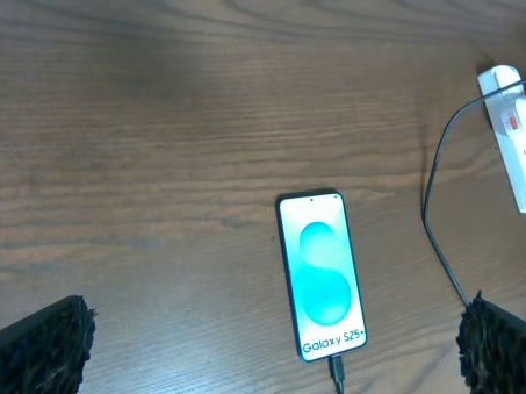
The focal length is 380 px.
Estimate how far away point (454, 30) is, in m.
0.539
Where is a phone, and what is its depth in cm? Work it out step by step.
Position in the image: (311, 212)
Edges: (308, 192), (334, 354)
Apparent size = sqrt((334 - 308)^2 + (354 - 192)^2) = 164 px
Actual size: about 15.9 cm
Depth = focal length * actual size / apparent size = 380 * 15.9 / 164 = 36.8 cm
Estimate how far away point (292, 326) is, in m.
0.361
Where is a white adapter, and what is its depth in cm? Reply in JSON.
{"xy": [520, 119], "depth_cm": 47.3}
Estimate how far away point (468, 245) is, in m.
0.468
